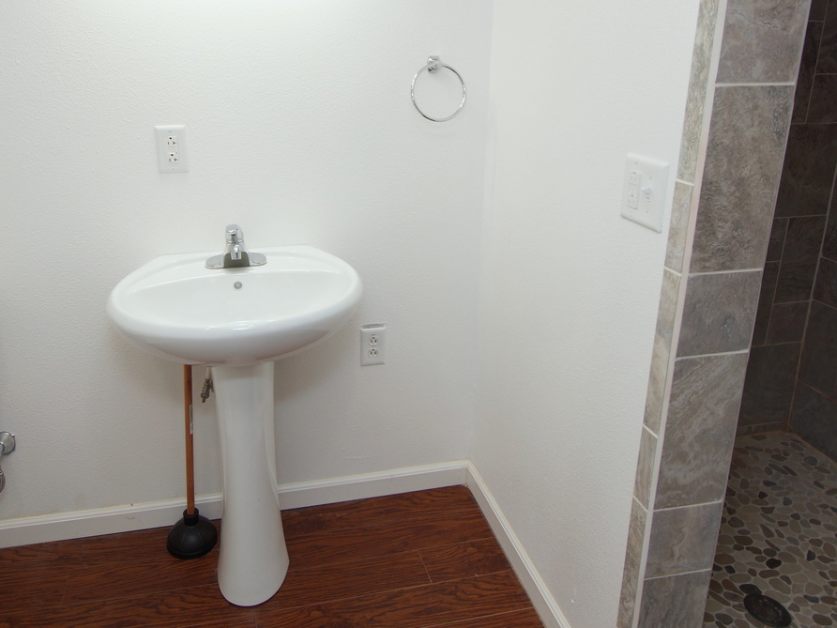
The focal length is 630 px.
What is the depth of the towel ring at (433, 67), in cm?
174.0
